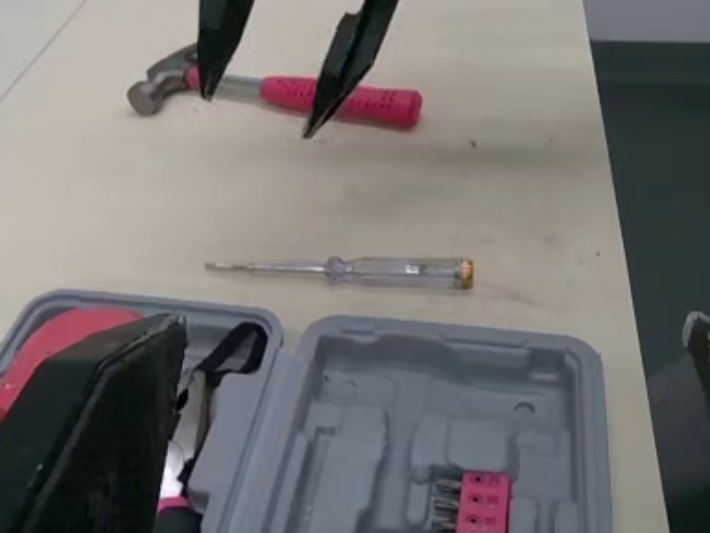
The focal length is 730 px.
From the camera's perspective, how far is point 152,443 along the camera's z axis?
0.086 m

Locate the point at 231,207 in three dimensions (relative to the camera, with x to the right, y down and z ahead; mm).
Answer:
(-64, -31, 384)

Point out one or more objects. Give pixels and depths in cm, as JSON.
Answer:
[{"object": "hammer", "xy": [384, 107], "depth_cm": 41.9}]

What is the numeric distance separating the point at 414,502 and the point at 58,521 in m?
0.200

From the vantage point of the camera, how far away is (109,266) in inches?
14.18

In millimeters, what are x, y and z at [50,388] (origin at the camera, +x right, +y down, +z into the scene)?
(-30, 12, 72)

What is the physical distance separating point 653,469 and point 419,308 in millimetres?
116

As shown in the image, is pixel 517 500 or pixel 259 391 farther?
pixel 259 391

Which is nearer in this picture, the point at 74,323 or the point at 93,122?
the point at 74,323

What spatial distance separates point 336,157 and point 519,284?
5.28 inches

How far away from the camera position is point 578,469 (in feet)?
0.813

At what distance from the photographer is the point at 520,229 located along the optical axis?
0.355m

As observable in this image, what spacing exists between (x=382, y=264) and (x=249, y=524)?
0.469 ft

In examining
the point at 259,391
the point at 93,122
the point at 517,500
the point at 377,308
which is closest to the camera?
the point at 517,500

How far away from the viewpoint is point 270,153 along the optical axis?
41.5cm

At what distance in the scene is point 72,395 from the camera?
0.070 metres

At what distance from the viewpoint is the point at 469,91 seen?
0.442m

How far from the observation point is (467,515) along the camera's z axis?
0.236 metres
